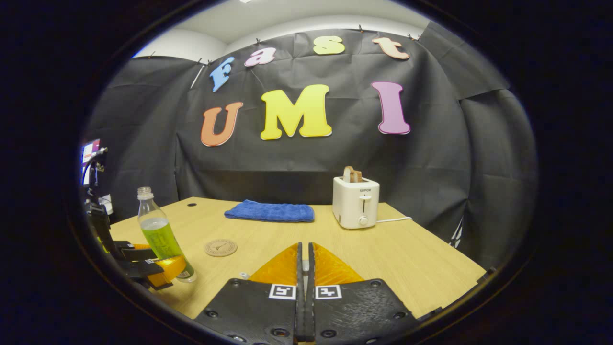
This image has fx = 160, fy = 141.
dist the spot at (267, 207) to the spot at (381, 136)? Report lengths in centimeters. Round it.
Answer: Somewhere around 63 cm.
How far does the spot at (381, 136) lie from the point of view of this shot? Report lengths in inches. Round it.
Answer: It's 24 in away.
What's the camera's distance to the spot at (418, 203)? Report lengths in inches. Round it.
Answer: Estimated at 25 in.
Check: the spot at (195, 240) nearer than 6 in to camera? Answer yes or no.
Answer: no
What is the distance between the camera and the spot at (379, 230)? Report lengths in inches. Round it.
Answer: That's 18 in.
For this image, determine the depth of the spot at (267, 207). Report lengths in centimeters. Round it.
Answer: 67 cm from the camera.
